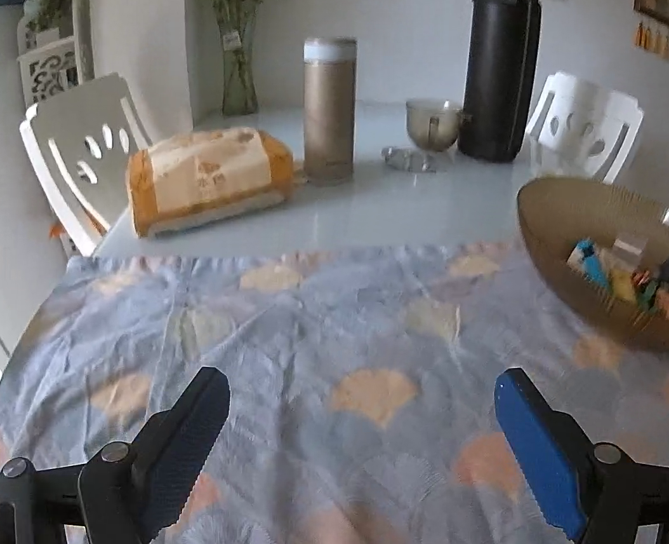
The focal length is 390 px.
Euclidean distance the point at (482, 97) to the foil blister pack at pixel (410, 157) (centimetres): 16.6
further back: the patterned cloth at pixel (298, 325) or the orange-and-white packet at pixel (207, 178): orange-and-white packet
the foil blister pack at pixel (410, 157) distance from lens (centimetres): 60.9
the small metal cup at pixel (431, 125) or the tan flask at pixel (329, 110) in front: tan flask
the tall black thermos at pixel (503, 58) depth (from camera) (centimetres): 51.4
